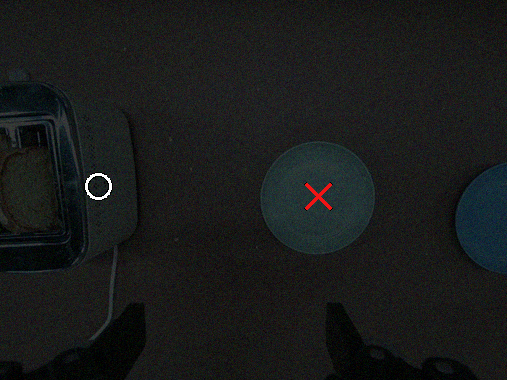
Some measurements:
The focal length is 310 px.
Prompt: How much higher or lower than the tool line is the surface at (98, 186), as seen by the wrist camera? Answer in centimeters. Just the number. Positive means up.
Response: 4.9

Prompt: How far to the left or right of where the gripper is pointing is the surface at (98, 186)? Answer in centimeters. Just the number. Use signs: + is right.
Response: -21.1

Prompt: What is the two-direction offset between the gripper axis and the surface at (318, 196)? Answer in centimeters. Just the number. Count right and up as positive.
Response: [12.1, 2.2]

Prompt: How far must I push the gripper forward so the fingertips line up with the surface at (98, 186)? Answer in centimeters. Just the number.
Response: 26.8

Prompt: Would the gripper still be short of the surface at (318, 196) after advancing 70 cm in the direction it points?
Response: No

